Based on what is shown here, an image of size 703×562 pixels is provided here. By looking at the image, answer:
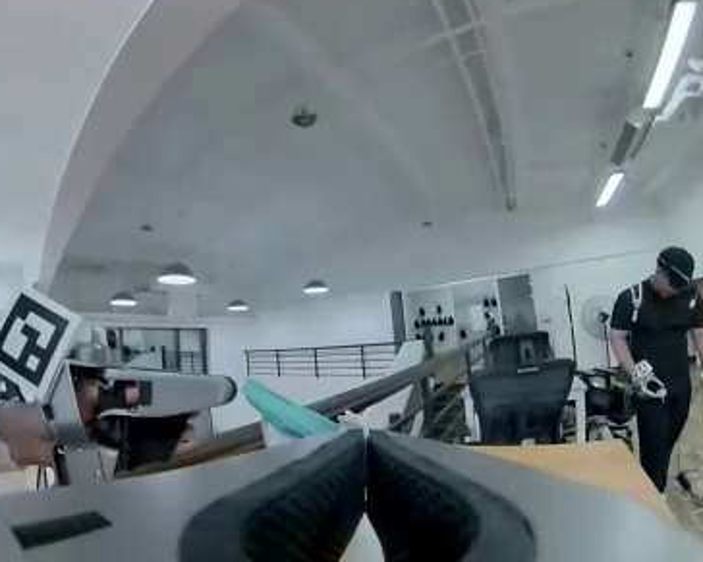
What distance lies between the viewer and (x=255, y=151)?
3.283 metres

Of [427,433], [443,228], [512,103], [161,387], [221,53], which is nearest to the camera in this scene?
[161,387]

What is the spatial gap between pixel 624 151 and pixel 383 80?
2.557 metres

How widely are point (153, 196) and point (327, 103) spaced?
2.925 meters

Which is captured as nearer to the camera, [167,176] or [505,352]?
[505,352]

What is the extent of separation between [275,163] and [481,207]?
12.272 feet

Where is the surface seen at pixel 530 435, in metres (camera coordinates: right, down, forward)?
(0.838, 0.736, 1.127)

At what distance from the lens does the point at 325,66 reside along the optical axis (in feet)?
7.262

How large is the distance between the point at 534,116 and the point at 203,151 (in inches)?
151.63

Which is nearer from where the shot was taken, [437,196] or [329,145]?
[329,145]

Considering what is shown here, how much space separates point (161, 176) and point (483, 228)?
533.3 cm

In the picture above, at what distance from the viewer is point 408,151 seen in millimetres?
3464

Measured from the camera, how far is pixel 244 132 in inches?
115.84

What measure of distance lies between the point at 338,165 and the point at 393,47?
1.789 metres

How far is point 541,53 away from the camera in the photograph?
1.851 m

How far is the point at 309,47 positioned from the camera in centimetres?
200.5

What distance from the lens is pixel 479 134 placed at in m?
3.093

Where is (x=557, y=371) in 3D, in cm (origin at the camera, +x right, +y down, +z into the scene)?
(91.3, 40.6, 108.0)

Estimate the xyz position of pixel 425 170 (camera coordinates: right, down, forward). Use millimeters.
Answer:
(1044, -1580, 3915)

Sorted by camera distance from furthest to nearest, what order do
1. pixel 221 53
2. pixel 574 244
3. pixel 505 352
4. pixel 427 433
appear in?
pixel 574 244 → pixel 221 53 → pixel 427 433 → pixel 505 352

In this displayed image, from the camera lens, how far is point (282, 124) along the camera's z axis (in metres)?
2.899

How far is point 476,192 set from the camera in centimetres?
449.4

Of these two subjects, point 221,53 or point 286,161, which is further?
point 286,161
